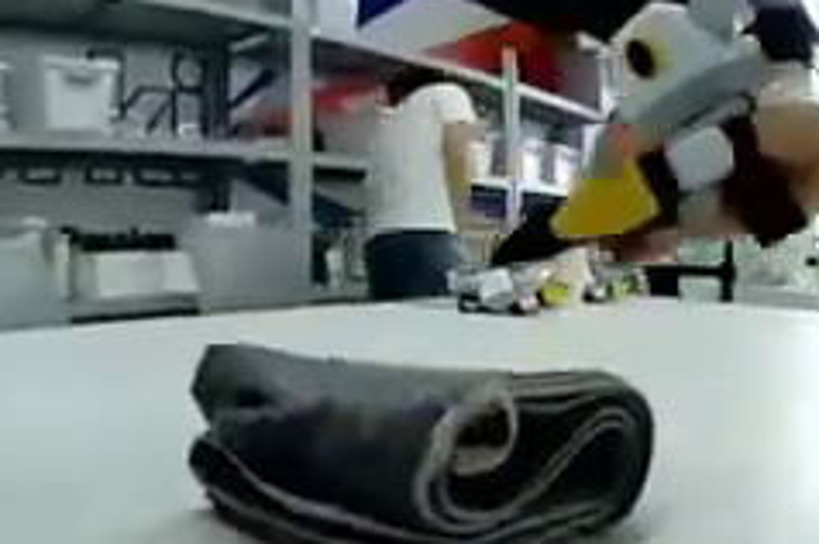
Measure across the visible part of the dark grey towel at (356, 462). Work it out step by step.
True size ≈ 22.1 cm
Opposite edges: (195, 451), (645, 483)
Size in pixels = √((645 − 195)² + (483 − 451)²) = 451 px
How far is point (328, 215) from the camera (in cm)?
367.9
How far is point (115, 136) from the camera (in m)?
2.263
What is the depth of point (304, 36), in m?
2.755
